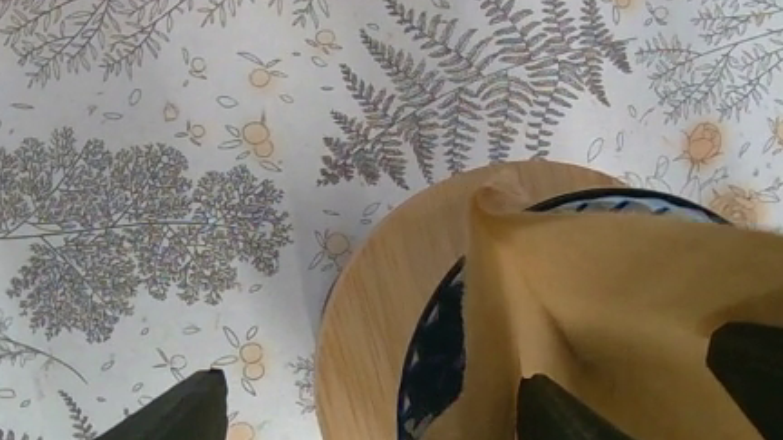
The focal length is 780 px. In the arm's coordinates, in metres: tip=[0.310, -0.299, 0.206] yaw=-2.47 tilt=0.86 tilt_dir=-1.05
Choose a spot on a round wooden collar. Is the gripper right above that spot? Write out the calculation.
Round wooden collar: at (415, 245)
Where the gripper would land: (337, 354)
Error right in the picture ≈ 0.020 m
Error up in the picture ≈ 0.029 m
Picture right, in the arm's axes = (cos(yaw), sin(yaw)) = (cos(-2.47), sin(-2.47)) = (-0.783, -0.622)
Picture up, in the arm's axes = (-sin(yaw), cos(yaw)) = (0.622, -0.783)
Move = error right * picture right + error up * picture up = 0.020 * (-0.783, -0.622) + 0.029 * (0.622, -0.783) = (0.002, -0.035) m
New position = tip + move = (0.310, -0.299) + (0.002, -0.035) = (0.312, -0.334) m
Length of the move = sqrt(0.002^2 + (-0.035)^2) = 0.035 m
Lined up (within 0.02 m)? 0.035 >= 0.02, so no
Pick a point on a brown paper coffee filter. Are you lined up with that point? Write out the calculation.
Brown paper coffee filter: at (602, 290)
Where the gripper would land: (337, 354)
Error right in the picture ≈ 0.039 m
Error up in the picture ≈ 0.019 m
Picture right, in the arm's axes = (cos(yaw), sin(yaw)) = (cos(-2.47), sin(-2.47)) = (-0.783, -0.622)
Picture up, in the arm's axes = (-sin(yaw), cos(yaw)) = (0.622, -0.783)
Move = error right * picture right + error up * picture up = 0.039 * (-0.783, -0.622) + 0.019 * (0.622, -0.783) = (-0.019, -0.039) m
New position = tip + move = (0.310, -0.299) + (-0.019, -0.039) = (0.291, -0.338) m
Length of the move = sqrt((-0.019)^2 + (-0.039)^2) = 0.043 m
Lined up (within 0.02 m)? 0.043 >= 0.02, so no
